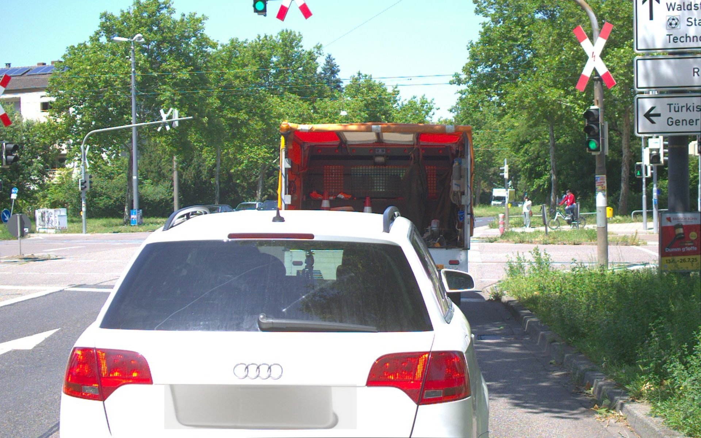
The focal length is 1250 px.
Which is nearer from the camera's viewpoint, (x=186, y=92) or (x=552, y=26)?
(x=552, y=26)

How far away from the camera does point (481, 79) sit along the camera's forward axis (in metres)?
70.1

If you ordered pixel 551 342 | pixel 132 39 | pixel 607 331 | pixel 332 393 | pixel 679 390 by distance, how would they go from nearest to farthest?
pixel 332 393, pixel 679 390, pixel 607 331, pixel 551 342, pixel 132 39

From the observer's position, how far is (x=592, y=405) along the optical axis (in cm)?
918

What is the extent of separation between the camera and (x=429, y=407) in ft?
14.6

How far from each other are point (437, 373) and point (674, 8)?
14860mm

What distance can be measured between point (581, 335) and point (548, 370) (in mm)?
800

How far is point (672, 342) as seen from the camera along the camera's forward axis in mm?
9073

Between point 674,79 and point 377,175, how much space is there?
4721mm

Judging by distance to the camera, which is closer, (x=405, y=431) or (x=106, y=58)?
(x=405, y=431)

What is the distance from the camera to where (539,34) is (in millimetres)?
67887

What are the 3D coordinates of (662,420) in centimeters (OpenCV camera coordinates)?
(199, 129, 790)

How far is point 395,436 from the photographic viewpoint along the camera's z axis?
4.38 m

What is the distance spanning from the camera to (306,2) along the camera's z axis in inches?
1009

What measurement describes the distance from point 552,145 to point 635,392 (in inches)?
2713

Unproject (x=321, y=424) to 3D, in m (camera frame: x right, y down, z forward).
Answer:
(-0.10, 0.76, 4.54)

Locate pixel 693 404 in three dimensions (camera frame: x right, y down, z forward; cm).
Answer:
(215, 117, 777)

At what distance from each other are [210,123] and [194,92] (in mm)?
2211

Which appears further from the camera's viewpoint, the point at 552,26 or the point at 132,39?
the point at 132,39

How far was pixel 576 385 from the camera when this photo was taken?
10.2 m

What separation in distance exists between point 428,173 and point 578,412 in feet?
23.2

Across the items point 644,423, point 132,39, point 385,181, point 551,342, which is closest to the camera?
point 644,423

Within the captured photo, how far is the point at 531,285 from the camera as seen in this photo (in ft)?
58.6
